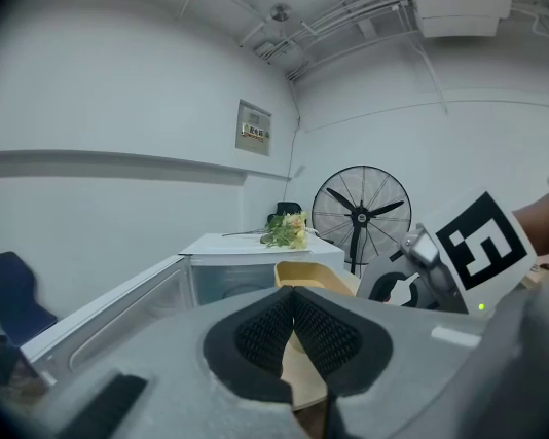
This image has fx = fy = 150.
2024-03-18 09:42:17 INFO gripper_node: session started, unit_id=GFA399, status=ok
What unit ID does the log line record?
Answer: The log line records the unit ID GFA399.
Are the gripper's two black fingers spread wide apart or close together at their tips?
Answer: The gripper's fingers are close together at their tips.
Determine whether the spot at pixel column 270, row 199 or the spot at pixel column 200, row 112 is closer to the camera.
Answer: the spot at pixel column 200, row 112
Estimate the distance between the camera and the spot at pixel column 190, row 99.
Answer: 107 cm
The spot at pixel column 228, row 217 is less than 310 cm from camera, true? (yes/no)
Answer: yes
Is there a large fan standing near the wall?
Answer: Yes, there is.
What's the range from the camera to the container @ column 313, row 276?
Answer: 30 cm
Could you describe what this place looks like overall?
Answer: It is a plain room with white walls and exposed pipes along the ceiling, seen through a wide-angle lens from behind a black gripper. A grey surface lies in front, with a yellowish container, a bunch of flowers and a big round fan beyond it. On the right, an arm reaches in beside a device carrying a black-and-white square marker.
